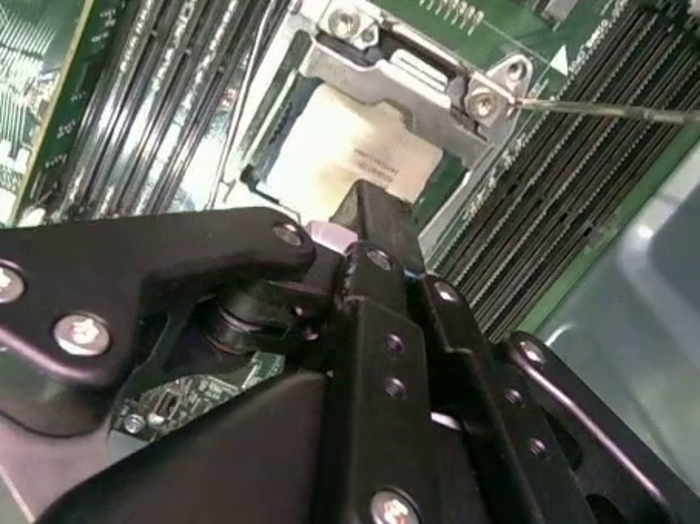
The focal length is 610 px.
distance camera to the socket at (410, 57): 16 cm
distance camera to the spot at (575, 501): 8 cm
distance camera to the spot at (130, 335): 7 cm
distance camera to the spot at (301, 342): 11 cm
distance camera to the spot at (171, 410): 23 cm
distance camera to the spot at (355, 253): 12 cm
